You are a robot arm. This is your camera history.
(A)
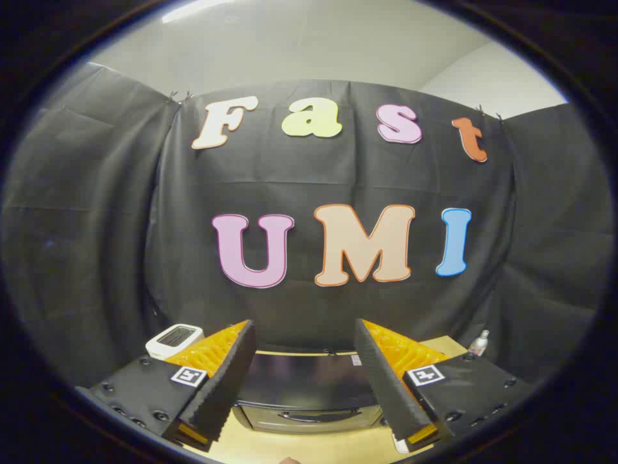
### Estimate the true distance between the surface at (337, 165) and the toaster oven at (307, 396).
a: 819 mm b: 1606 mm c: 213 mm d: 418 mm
a

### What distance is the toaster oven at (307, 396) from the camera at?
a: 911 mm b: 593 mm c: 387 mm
c

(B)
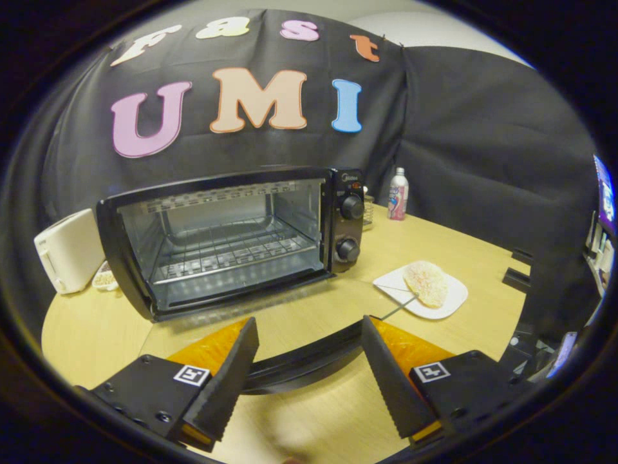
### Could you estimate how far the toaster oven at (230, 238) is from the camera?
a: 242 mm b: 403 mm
b

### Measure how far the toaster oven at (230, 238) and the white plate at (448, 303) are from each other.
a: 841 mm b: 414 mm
b

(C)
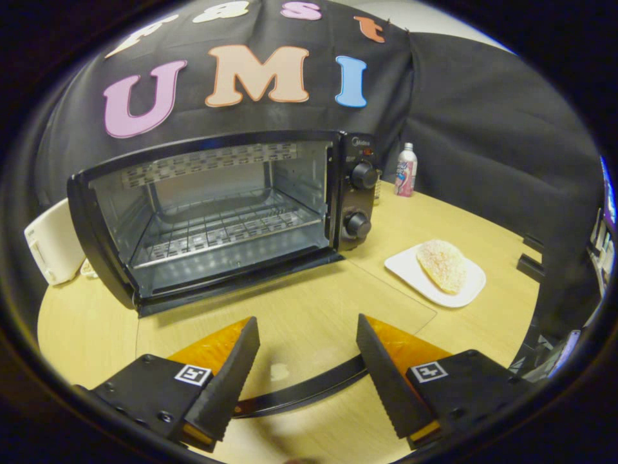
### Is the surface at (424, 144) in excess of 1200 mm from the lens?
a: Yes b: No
b

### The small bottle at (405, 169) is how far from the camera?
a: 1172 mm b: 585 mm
b

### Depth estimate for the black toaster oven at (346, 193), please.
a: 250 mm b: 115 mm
a

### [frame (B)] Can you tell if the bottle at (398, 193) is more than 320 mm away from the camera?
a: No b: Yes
b

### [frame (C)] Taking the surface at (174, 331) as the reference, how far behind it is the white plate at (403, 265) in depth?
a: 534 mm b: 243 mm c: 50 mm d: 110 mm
d

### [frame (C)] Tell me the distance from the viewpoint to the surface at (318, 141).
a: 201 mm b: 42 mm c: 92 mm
a

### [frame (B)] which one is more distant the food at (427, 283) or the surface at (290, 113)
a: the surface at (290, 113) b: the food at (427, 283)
a

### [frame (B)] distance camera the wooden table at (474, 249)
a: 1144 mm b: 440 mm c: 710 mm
b

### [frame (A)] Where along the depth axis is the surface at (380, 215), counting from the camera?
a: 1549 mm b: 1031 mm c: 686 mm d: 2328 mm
c

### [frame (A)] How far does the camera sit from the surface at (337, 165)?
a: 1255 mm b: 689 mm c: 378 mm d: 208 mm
b

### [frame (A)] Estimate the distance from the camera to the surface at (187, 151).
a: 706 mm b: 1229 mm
a

